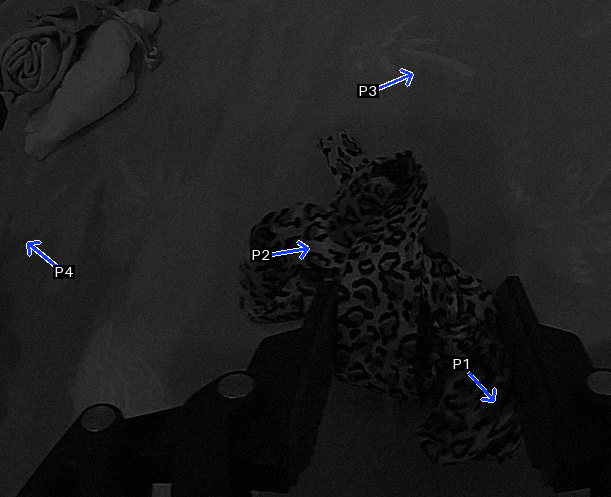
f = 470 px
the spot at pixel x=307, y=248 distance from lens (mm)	128
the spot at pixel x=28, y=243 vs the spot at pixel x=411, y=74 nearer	spot at pixel x=411, y=74
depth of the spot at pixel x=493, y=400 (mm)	98
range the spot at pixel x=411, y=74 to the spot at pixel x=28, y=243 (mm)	207
